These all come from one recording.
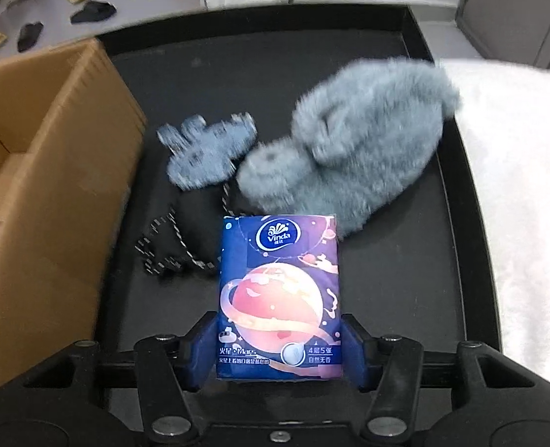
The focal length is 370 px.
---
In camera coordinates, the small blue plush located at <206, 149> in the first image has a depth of 22 cm.
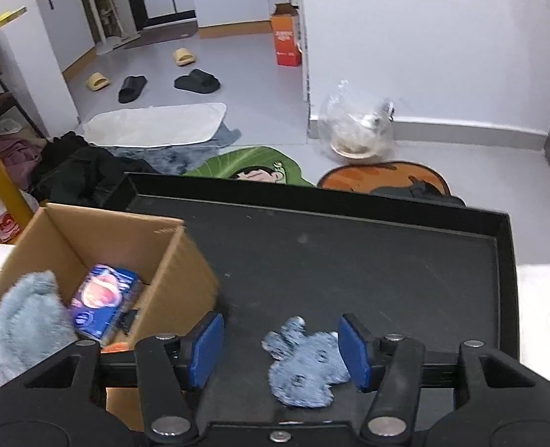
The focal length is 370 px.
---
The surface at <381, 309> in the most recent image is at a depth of 27 cm.
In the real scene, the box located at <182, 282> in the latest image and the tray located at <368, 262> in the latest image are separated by 16 cm, point to point.
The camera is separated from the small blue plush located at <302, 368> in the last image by 23 cm.
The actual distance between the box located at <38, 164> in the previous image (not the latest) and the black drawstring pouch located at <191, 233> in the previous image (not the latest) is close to 9 cm.
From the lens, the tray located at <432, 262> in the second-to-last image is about 19 cm away.
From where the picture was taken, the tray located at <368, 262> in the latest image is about 30 cm away.
